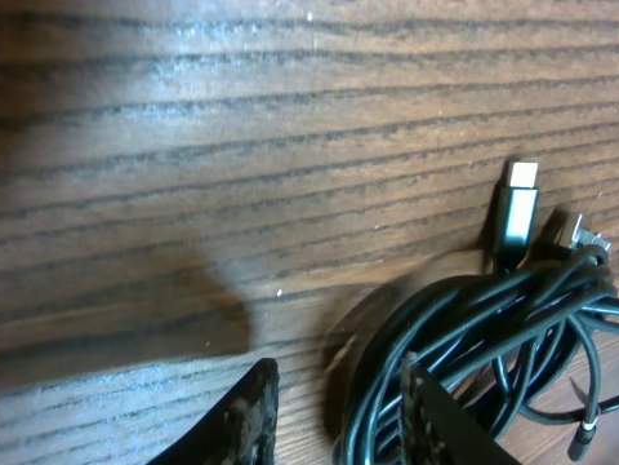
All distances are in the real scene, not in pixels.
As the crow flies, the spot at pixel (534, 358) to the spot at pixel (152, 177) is fourteen centimetres.
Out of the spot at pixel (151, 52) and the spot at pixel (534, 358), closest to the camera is the spot at pixel (151, 52).
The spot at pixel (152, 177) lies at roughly eight centimetres from the camera.
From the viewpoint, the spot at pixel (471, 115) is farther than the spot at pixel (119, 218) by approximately three centimetres.
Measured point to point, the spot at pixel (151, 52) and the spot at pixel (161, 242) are three centimetres apart.
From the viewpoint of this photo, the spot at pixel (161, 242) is eight centimetres away.
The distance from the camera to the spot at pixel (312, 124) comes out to eight centimetres.
